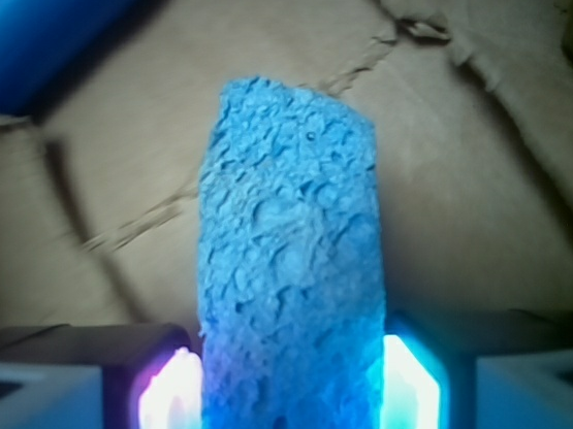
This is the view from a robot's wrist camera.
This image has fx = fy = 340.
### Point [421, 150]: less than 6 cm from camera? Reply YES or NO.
NO

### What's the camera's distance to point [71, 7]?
9.4 cm

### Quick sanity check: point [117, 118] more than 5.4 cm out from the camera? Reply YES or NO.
YES

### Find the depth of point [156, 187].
10.6 cm

